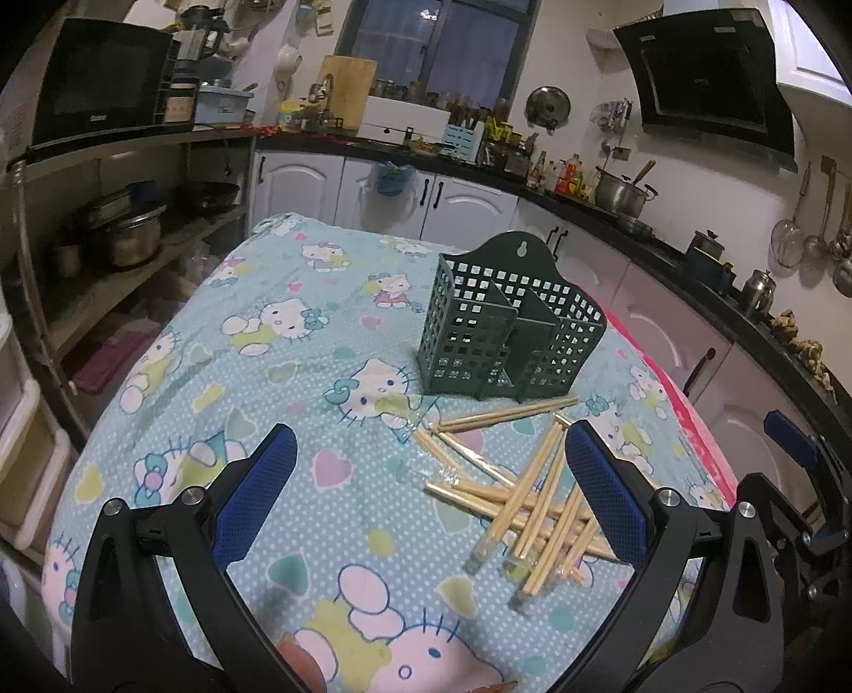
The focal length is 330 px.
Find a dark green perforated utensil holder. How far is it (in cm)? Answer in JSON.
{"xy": [507, 328], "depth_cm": 29.1}
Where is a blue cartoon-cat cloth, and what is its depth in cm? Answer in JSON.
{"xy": [303, 333], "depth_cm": 35.0}
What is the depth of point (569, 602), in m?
0.159
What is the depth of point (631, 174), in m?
1.314
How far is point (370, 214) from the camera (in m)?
1.393
